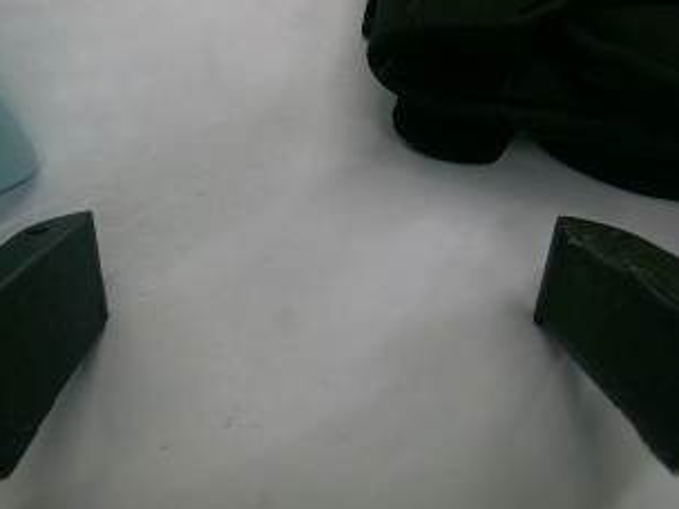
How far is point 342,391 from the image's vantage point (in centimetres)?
9.6

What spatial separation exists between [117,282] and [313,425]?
5.1cm

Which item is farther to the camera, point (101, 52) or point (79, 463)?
point (101, 52)

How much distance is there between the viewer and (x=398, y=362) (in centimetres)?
9.9

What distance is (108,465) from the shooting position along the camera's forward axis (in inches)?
3.34

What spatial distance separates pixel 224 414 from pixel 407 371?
37mm

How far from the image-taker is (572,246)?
0.085 meters

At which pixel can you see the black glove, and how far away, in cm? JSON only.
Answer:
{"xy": [588, 77], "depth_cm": 10.3}

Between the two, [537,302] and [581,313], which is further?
[537,302]

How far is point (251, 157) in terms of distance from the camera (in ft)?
0.385

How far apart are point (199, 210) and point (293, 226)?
0.022 metres

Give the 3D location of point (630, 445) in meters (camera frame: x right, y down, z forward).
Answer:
(0.055, 0.036, 0.098)

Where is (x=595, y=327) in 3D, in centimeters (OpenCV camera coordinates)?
(4.0, 1.1, 8.0)

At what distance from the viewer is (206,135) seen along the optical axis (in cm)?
11.9

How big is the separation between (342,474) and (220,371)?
0.030 meters

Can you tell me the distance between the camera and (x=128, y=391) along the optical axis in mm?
91

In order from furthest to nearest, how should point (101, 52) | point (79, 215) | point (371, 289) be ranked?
point (101, 52), point (371, 289), point (79, 215)

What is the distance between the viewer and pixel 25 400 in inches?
2.54
